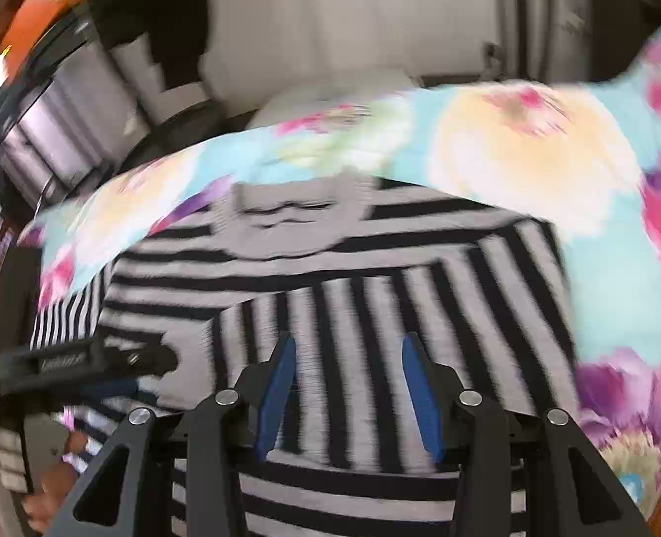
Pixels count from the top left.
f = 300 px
> Camera-to-folded sleeve at <378, 323> range? (Unit: cm) Round it.
18 centimeters
> At what distance from the camera does pixel <435, 389> appear? (Unit: cm) Round it.
8 centimeters
> Please estimate how far the folded sleeve at <378, 323> lies from the floral cloth at <520, 145>. (Unit: cm) Round it.
20 centimeters
